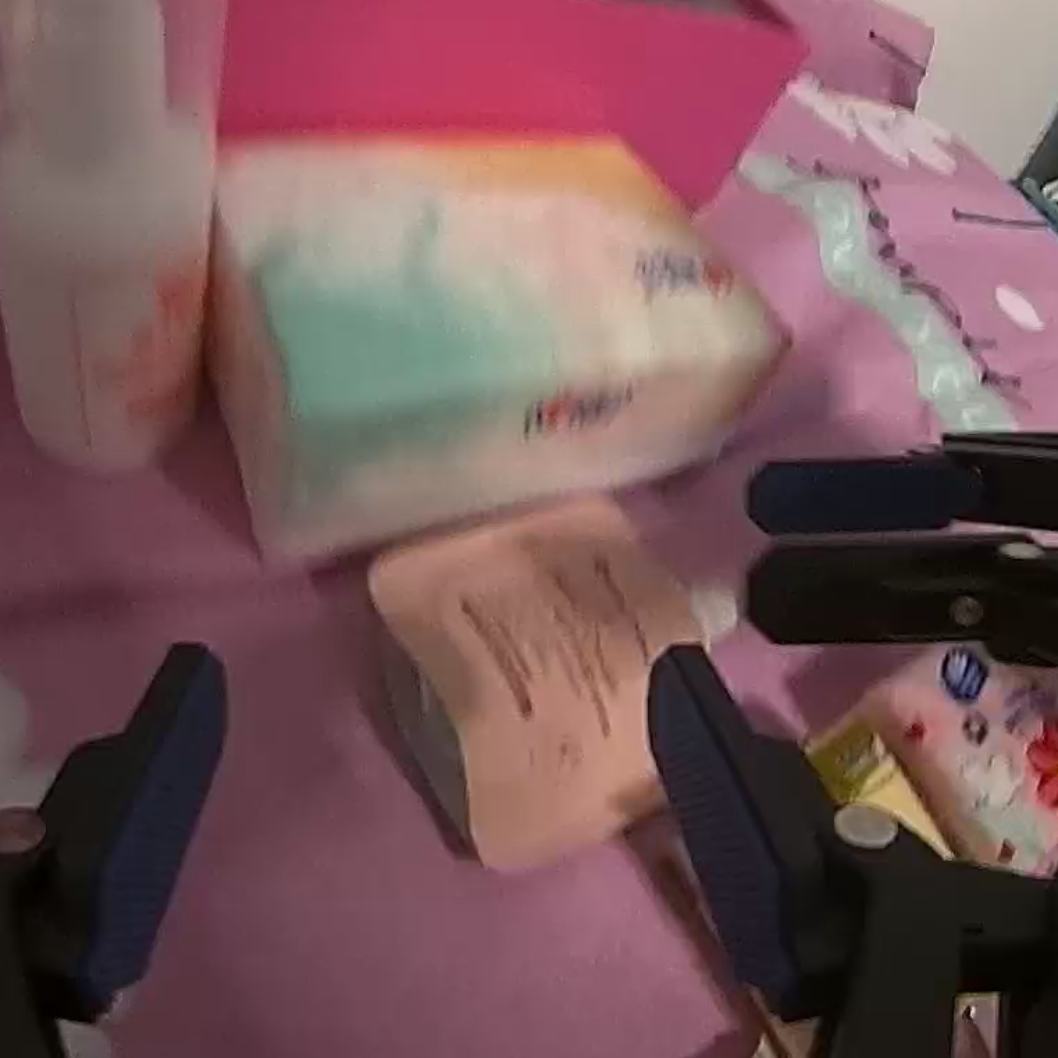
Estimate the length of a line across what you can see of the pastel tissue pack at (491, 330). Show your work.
Actual size: about 9.1 cm
Edge pixels: (446, 137), (532, 502)
Apparent size = sqrt((532 - 446)^2 + (502 - 137)^2) = 375 px
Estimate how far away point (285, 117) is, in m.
0.19
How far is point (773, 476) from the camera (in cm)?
19.7
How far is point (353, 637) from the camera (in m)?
0.18
